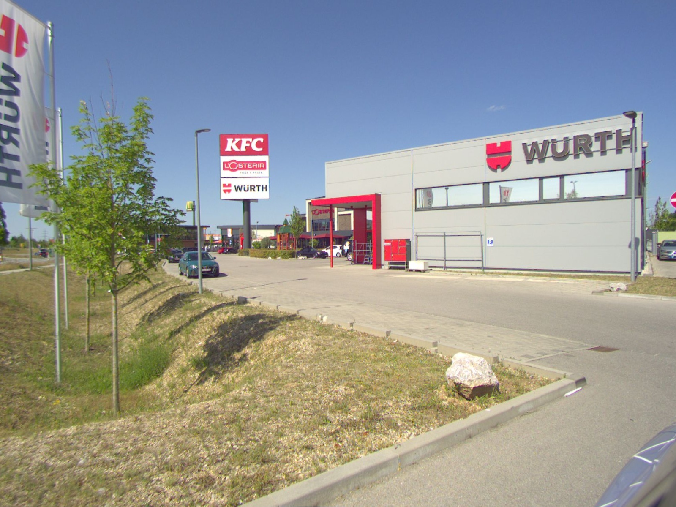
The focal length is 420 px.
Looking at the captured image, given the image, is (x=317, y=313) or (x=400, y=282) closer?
(x=317, y=313)

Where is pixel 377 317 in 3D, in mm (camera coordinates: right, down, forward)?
(923, 1428, 9845)

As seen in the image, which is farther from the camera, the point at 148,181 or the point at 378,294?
the point at 378,294

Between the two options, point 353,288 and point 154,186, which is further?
point 353,288

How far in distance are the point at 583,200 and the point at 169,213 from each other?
18.5 meters

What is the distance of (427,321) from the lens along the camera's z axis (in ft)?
30.8

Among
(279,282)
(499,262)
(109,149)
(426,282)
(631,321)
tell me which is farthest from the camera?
(499,262)

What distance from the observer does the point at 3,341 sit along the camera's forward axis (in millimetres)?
10256

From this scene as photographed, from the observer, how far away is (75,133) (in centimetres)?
676

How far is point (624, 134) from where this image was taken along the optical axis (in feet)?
60.6

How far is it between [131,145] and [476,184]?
18.8m

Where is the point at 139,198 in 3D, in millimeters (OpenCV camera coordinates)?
(-3733, -995, 7650)

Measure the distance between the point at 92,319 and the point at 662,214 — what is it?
210 feet

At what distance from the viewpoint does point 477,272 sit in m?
19.8

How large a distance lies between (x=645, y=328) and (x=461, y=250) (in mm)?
14302

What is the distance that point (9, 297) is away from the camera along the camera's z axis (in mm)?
14736

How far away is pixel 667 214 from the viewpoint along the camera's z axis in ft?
179

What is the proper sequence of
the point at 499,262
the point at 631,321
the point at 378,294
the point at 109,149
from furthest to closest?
the point at 499,262
the point at 378,294
the point at 631,321
the point at 109,149

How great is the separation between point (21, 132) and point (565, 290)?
1540 centimetres

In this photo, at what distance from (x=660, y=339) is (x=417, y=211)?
666 inches

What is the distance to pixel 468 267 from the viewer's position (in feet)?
74.8

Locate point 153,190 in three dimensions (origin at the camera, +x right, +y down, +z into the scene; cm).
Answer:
(-373, -123, 824)

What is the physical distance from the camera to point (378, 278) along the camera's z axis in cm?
1916
